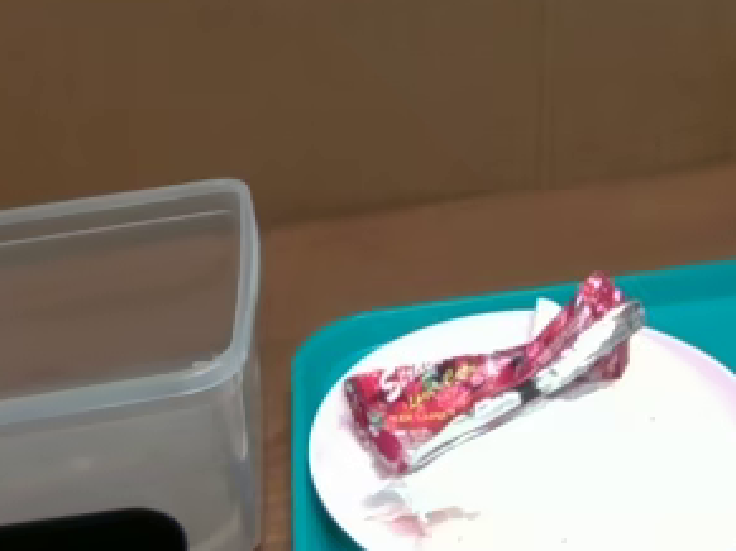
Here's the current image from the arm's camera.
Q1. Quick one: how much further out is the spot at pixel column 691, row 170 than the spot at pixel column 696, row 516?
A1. Roughly 0.320 m

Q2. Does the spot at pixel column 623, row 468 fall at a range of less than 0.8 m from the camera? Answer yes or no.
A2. Yes

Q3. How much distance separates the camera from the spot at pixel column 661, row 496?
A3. Roughly 0.321 m

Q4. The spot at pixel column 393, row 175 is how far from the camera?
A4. Roughly 0.614 m

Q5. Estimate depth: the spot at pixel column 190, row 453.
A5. Roughly 0.282 m

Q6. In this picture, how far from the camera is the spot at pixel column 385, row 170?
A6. Roughly 0.612 m

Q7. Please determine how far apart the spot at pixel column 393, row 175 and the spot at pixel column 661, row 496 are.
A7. Roughly 0.348 m

